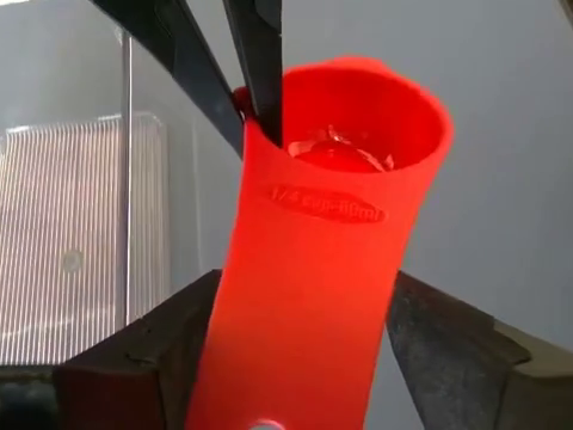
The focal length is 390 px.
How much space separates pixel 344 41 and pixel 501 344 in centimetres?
28.6

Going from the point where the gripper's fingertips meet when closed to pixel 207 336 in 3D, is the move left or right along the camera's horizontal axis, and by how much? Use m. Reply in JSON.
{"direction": "left", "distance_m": 0.022}

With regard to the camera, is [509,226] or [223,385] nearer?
[223,385]

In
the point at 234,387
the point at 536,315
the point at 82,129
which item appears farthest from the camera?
the point at 82,129

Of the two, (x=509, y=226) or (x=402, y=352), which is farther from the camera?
(x=509, y=226)

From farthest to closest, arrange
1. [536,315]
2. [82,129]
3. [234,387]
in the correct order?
[82,129] → [536,315] → [234,387]

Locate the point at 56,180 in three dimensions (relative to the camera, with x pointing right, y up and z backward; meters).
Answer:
(-0.163, 0.024, -0.266)

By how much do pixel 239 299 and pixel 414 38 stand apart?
29.3cm

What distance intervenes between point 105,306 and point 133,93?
0.520 feet

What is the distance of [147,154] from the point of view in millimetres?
273

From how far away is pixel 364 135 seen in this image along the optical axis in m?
0.137

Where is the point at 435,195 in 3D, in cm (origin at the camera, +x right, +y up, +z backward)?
(9.9, 1.3, -26.2)

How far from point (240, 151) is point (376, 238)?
2.01 inches

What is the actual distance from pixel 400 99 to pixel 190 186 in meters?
0.175

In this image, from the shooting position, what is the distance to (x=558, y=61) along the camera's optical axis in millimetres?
295

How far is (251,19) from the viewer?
3.60 inches

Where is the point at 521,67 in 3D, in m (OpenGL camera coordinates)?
(0.174, 0.110, -0.294)

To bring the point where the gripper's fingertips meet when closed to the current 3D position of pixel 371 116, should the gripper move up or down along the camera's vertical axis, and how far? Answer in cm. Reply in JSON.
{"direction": "up", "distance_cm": 5.4}

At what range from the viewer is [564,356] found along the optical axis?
62 millimetres

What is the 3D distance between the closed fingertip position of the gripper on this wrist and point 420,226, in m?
0.167

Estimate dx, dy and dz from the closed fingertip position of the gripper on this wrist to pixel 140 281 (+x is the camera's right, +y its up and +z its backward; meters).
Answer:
(-0.099, -0.022, -0.134)

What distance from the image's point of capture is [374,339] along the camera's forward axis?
0.258ft

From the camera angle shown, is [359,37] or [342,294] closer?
[342,294]

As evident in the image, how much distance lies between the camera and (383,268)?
0.270ft

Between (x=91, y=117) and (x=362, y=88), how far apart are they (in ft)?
0.761

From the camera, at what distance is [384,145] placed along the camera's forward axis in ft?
0.442

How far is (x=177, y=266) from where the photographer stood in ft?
0.810
